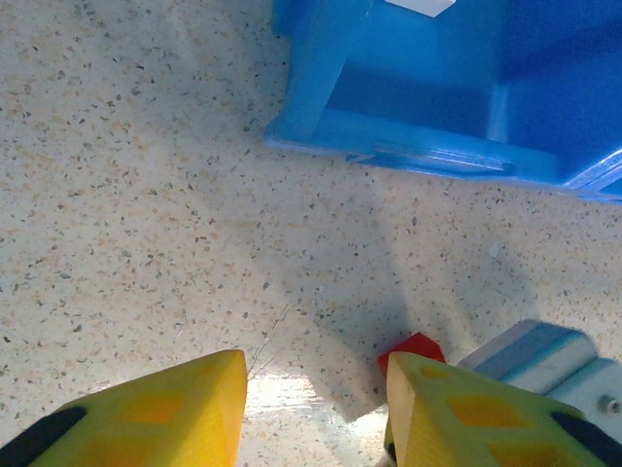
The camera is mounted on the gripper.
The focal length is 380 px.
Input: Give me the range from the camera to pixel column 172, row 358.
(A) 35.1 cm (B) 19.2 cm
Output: B
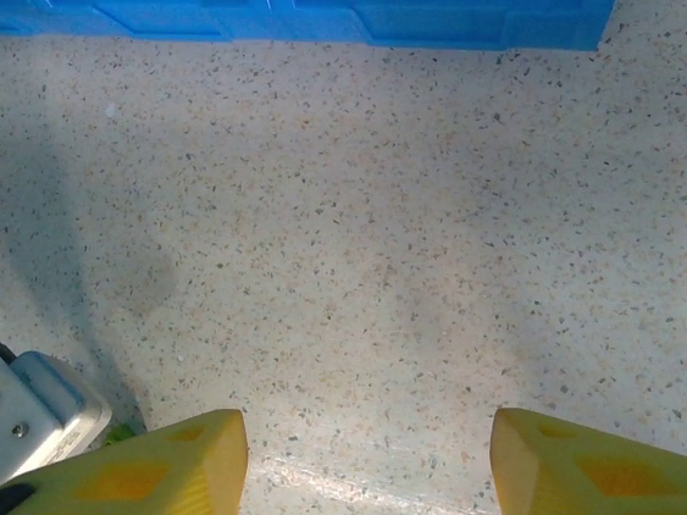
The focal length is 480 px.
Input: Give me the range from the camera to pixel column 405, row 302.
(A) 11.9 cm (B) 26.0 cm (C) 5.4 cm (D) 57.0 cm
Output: B
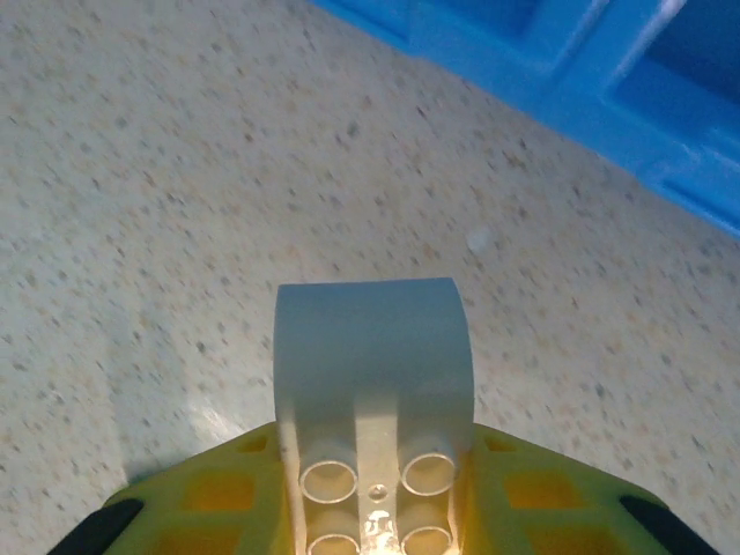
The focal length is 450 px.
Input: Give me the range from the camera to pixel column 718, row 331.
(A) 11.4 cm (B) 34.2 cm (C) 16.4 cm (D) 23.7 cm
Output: C
